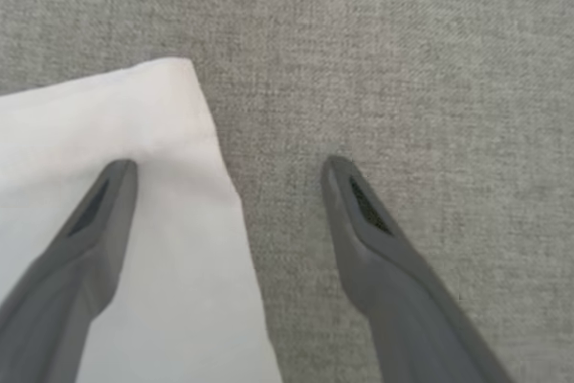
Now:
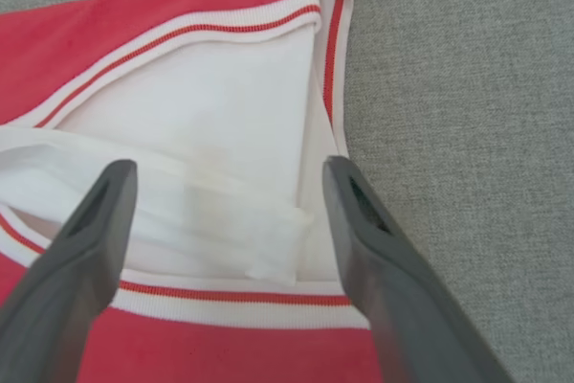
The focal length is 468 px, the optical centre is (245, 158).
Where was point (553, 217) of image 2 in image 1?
out of view
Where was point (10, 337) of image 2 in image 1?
on the gripper
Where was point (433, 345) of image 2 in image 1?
on the gripper
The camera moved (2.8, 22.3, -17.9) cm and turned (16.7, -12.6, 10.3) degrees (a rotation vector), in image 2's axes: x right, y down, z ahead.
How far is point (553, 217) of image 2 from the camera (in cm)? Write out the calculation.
Match in image 1: out of view, so can't triangulate
Depth ≈ 16.2 cm
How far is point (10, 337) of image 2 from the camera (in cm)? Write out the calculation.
Match in image 1: it moves with the camera, so can't triangulate
Depth ≈ 6.6 cm
